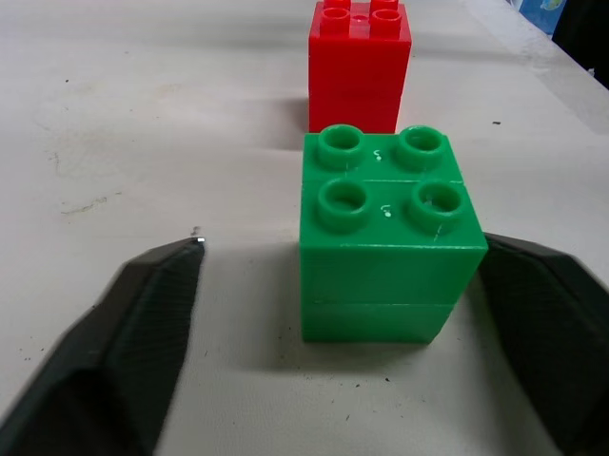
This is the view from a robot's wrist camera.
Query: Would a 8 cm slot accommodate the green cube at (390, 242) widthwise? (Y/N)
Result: Y
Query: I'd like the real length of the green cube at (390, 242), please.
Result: Approximately 4.8 cm
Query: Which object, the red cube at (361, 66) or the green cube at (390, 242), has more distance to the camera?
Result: The red cube
